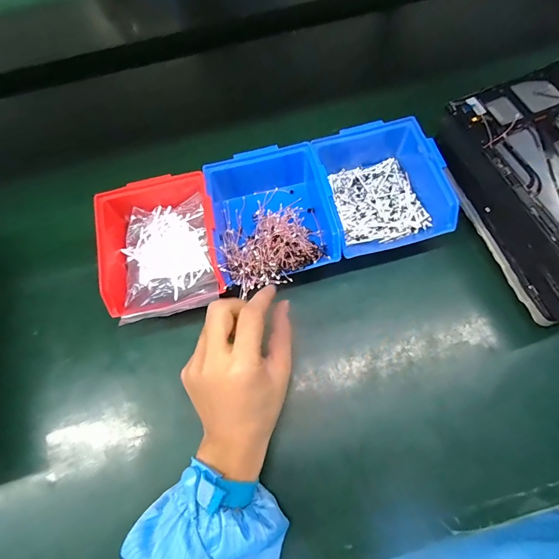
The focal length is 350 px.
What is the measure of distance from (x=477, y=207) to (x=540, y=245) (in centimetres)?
8.3

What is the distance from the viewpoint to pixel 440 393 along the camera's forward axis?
0.347 metres

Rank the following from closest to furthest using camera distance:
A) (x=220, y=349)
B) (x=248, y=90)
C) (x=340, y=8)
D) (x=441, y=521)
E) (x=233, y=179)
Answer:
(x=220, y=349), (x=441, y=521), (x=233, y=179), (x=340, y=8), (x=248, y=90)

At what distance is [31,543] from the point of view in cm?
31.6

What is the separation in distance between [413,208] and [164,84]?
480 millimetres

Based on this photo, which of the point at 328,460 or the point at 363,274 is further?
the point at 363,274

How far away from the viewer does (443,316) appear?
414 millimetres

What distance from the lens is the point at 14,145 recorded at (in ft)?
1.640

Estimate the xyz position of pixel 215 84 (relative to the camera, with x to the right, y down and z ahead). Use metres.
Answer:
(-0.115, -0.353, 0.640)

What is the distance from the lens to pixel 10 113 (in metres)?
0.495

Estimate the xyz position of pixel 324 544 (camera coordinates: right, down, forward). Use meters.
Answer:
(0.039, 0.229, 0.307)

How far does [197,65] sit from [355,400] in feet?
1.964

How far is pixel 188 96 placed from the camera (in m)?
0.633

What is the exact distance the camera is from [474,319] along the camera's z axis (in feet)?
1.211

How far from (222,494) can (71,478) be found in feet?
0.582

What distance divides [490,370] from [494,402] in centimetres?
3.0

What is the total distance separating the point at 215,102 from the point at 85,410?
0.551 m

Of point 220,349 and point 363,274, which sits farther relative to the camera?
point 363,274

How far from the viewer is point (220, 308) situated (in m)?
0.290

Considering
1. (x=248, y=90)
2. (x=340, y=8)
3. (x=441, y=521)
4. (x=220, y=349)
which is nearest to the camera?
(x=220, y=349)

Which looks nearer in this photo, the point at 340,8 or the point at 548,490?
the point at 548,490

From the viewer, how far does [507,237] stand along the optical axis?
0.362 meters

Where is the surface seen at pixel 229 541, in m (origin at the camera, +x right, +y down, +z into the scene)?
(-0.037, 0.191, 0.258)
